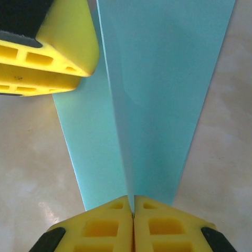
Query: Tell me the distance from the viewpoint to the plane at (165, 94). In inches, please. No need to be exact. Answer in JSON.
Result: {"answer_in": 5}
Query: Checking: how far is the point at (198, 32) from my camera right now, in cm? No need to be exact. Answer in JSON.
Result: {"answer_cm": 12}
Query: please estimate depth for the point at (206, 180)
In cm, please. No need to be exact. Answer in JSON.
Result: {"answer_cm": 9}
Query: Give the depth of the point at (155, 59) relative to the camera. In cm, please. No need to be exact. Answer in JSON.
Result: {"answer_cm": 12}
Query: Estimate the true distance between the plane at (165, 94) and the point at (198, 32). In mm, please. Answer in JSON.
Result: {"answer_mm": 44}
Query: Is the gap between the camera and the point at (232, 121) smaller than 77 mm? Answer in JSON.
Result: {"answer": false}
